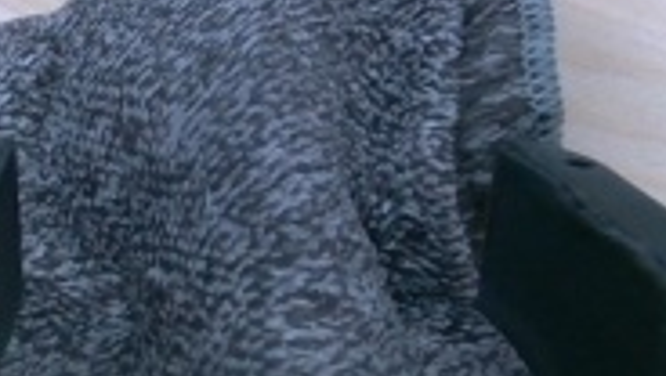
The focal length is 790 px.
- What's the z-distance of the cloth located at [251, 309] from the camera in mm?
- 76 mm
- What's the z-distance of the surface at [519, 334] from the camera in mm?
- 96 mm
- What's the z-distance of the surface at [12, 103] from the camera in mm?
- 110 mm
